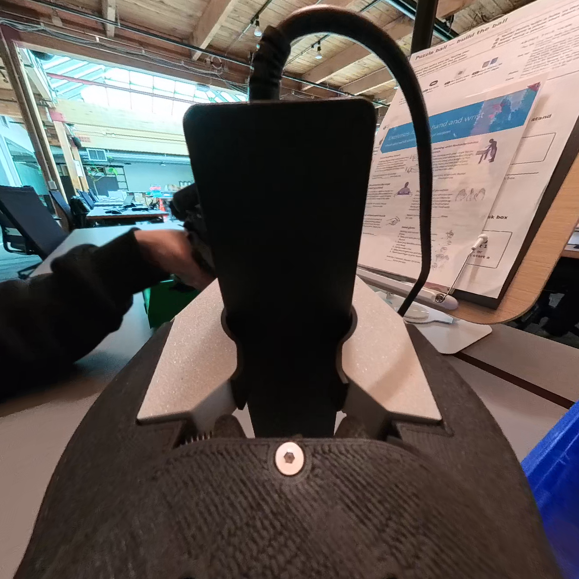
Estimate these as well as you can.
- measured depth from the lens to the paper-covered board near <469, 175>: 331 millimetres
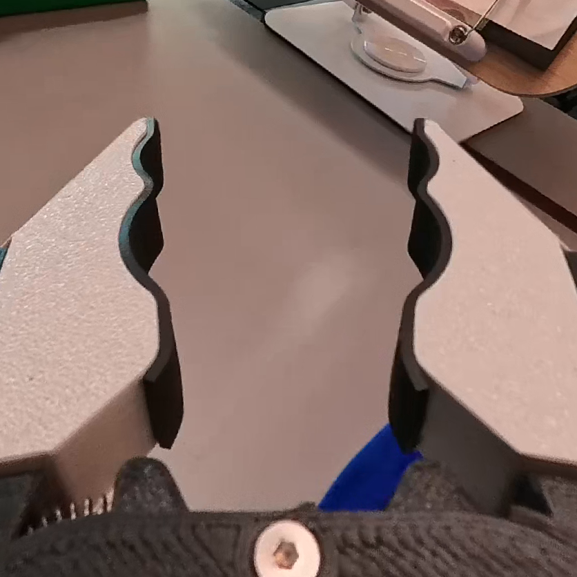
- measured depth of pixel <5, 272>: 86 millimetres
